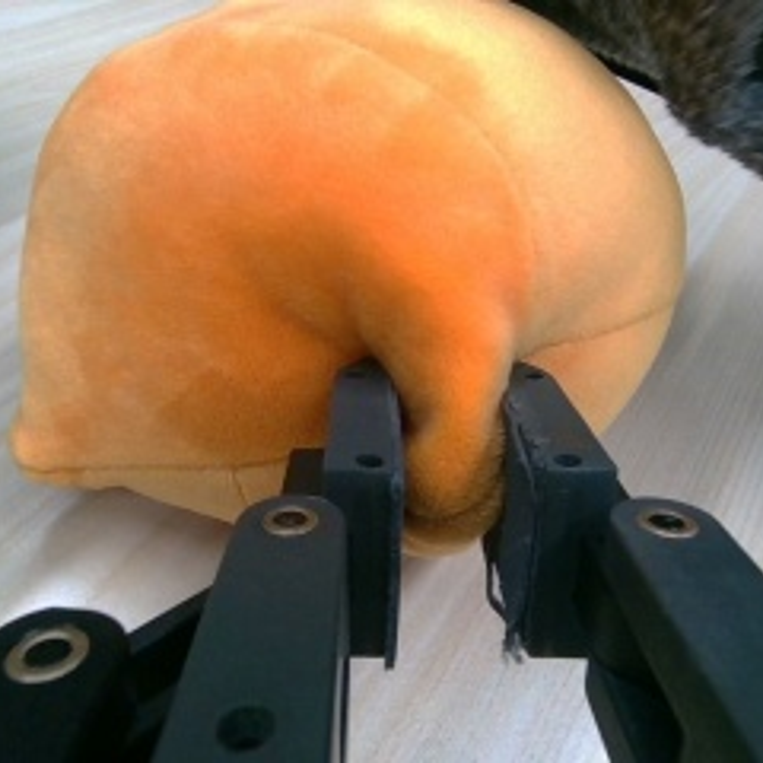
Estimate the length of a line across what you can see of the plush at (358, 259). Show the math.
Real span ≈ 11.4 cm
Opposite edges: (34, 199), (668, 317)
Span in the image = sqrt((668 - 34)^2 + (317 - 199)^2) = 645 px
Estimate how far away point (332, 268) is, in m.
0.092
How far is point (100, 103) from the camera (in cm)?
9.5
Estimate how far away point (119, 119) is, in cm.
9.4
